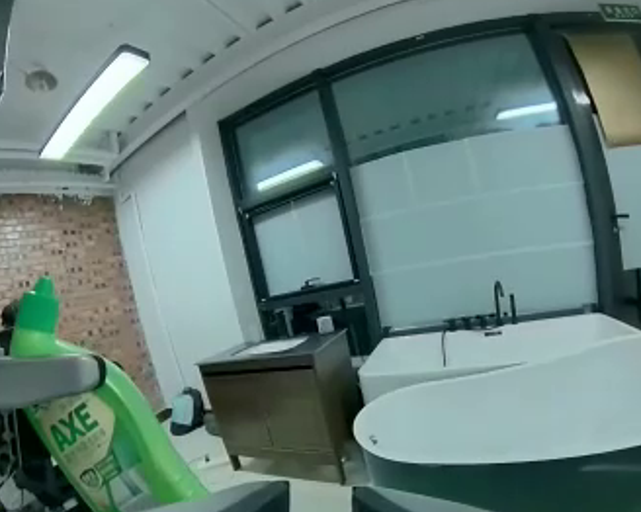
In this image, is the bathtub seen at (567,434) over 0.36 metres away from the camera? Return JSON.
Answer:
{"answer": true}
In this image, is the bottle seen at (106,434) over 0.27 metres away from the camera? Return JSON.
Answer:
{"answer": false}
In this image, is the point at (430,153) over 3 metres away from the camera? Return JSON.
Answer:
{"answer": false}
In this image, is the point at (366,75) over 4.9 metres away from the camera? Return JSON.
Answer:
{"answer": false}
